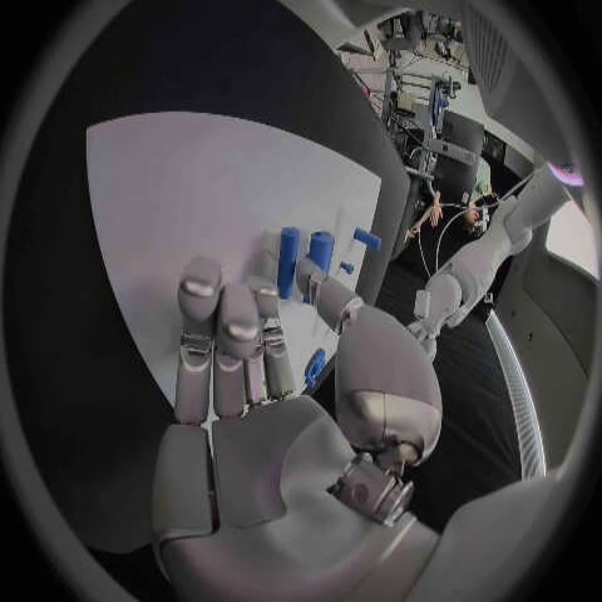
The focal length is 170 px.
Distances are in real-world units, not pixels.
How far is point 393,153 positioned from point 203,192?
0.398 meters

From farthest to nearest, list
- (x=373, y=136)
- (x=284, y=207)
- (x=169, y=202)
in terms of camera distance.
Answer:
(x=373, y=136)
(x=284, y=207)
(x=169, y=202)

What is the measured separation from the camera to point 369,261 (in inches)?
15.78

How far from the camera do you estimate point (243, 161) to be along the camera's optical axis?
0.092m

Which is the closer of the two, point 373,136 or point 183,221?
point 183,221

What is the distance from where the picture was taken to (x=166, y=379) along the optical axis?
0.337 feet

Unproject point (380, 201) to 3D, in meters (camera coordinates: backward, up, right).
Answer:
(-0.315, 0.173, 0.183)

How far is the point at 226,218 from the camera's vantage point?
0.100 m

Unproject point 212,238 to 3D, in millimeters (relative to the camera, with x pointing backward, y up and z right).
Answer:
(-98, 32, -54)

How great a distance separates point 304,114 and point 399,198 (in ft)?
1.646

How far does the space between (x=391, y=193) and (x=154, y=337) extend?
0.506 m

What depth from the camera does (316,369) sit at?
0.334m

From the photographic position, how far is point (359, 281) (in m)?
0.390

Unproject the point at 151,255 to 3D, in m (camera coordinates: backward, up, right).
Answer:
(-0.072, 0.020, -0.081)

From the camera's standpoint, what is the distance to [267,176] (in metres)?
0.110

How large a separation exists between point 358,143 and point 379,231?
0.796 ft

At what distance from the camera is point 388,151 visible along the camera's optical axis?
259 millimetres

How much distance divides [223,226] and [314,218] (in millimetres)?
98

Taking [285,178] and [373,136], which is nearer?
[285,178]

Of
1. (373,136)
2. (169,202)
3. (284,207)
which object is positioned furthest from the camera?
(373,136)

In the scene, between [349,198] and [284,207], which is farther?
[349,198]

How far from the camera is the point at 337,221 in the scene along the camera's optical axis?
7.98 inches

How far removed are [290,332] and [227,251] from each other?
5.08 inches
